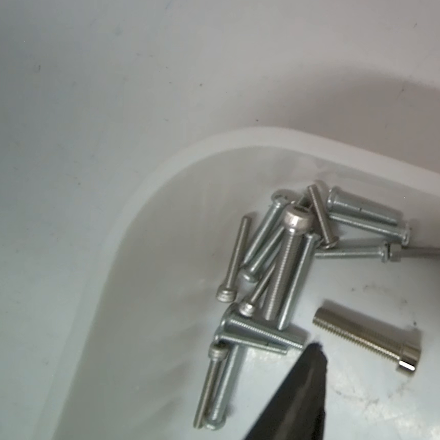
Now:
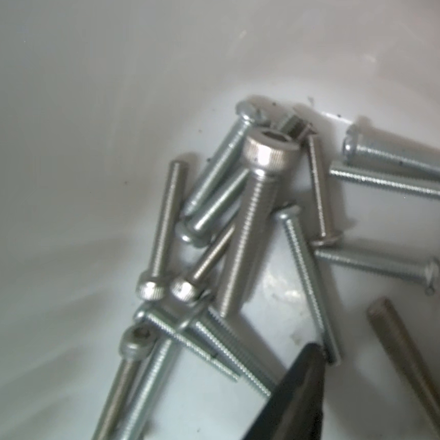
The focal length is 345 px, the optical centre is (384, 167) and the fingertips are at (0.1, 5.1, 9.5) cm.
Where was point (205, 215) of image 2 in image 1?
[257, 261]
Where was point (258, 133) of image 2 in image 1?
[290, 208]
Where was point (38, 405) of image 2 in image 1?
[164, 401]
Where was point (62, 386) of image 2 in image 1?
[173, 387]
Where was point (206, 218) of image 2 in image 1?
[257, 262]
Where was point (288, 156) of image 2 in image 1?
[307, 220]
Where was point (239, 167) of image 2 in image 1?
[278, 227]
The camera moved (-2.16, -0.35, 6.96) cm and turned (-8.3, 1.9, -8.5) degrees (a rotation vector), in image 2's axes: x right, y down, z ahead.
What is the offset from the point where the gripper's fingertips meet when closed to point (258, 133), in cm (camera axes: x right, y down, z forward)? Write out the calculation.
In image 1: (290, 208)
Lens distortion: small, but non-square pixels can throw off triangulation
Estimated depth ~ 9.1 cm
Right of the camera = (x - centre x) * depth / focal length = (258 - 384) * 9.1 / 345 = -3.3 cm
Down from the camera = (y - centre y) * depth / focal length = (133 - 167) * 9.1 / 345 = -0.9 cm
From the fingertips = (right, down, depth) - fingertips = (-3.3, -0.9, 9.1) - (0.1, 5.1, 9.5) = (-3.4, -6.0, -0.4) cm
Between the fingers? no
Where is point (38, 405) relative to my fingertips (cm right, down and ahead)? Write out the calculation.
In image 1: (164, 401)
Lens distortion: small
Corrected for the turn = (164, 401) rotated by (8.3, -1.9, 8.5) degrees = (138, 306)
Parallax in x = 138 - 38 = 100 px
Pixels from centre = 138 - 384 = -246 px
Depth = (focal length * move right - pixels from centre * move ahead) / parallax = (345 * (-2.16) - (-246) * 6.96) / 100 = (-745.2 - (-1712.16)) / 100 = 966.96 / 100 = 9.7 cm
Right of the camera ~ -9.8 cm
Down from the camera ~ 6.3 cm
From the fingertips = (right, down, depth) - fingertips = (-9.8, 6.3, 9.7) - (0.1, 5.1, 9.5) = (-9.9, 1.2, 0.2) cm
Between the fingers? no
